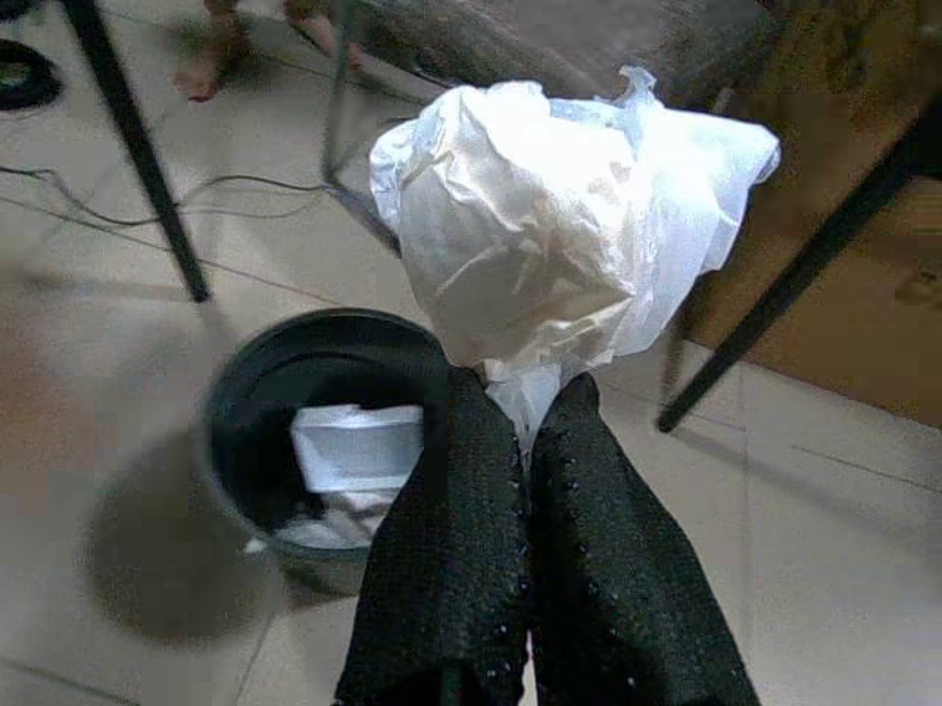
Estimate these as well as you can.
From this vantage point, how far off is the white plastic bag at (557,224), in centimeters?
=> approximately 7.7 cm
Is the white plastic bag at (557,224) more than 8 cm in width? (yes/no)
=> no
